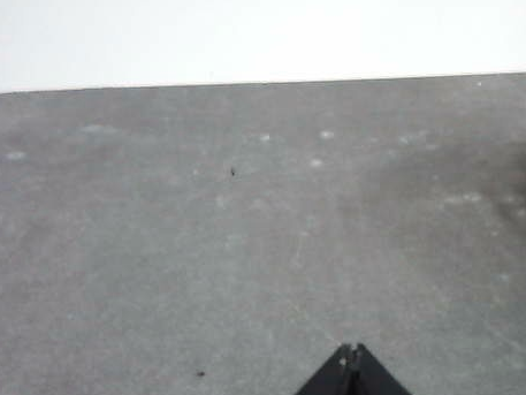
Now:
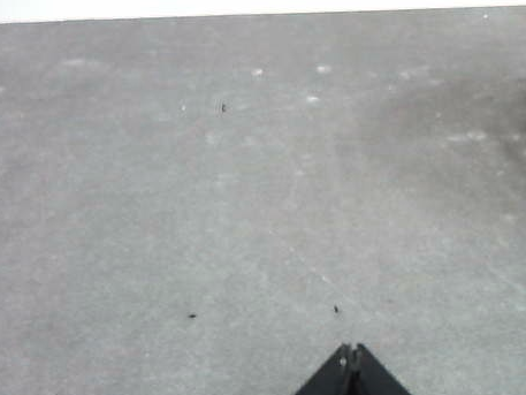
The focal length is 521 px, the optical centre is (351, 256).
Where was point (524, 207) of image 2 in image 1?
[518, 267]
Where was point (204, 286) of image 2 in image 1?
[213, 344]
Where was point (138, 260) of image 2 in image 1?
[150, 319]
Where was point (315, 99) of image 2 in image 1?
[320, 163]
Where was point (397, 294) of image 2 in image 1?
[398, 351]
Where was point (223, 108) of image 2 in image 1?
[233, 172]
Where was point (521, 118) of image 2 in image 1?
[515, 180]
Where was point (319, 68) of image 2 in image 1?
[323, 134]
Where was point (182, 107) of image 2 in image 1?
[194, 171]
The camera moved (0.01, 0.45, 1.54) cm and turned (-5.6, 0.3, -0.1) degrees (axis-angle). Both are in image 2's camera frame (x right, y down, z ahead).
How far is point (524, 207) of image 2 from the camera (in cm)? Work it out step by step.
Match in image 1: (518, 267)
Lens distortion: small
With the camera's turn undone = (518, 267) rotated by (5.6, -0.3, 0.1) degrees = (515, 216)
Shift in x = 515 - 524 = -9 px, too small to triangulate
Depth by eye: about 33.5 cm
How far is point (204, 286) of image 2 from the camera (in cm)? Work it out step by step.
Match in image 1: (213, 344)
Lens distortion: small
With the camera's turn undone = (213, 344) rotated by (5.6, -0.3, 0.1) degrees = (212, 292)
Shift in x = 212 - 204 = 8 px, too small to triangulate
Depth by eye: about 27.8 cm
